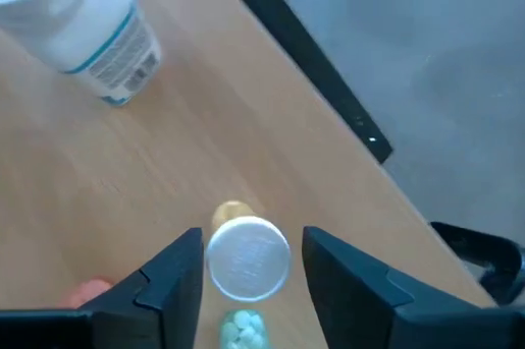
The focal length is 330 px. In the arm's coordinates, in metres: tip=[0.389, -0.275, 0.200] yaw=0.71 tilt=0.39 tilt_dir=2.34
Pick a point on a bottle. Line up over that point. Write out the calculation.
Bottle: at (90, 37)
Going straight down, the gripper lands at: (257, 240)
Gap right in the image ≈ -0.053 m
Gap up in the image ≈ 0.064 m
Image right, in the arm's axes = (cos(yaw), sin(yaw)) = (cos(0.71), sin(0.71)) = (0.758, 0.652)
Image up, in the arm's axes = (-sin(yaw), cos(yaw)) = (-0.652, 0.758)
Move = gap right · image right + gap up · image up = -0.053 · (0.758, 0.652) + 0.064 · (-0.652, 0.758) = (-0.082, 0.014) m
Target = tip + move = (0.389, -0.275) + (-0.082, 0.014) = (0.307, -0.261) m
Distance to move = √((-0.082)² + 0.014²) = 0.083 m
Lined up before the move (within 0.02 m)? 0.083 ≥ 0.02, so no
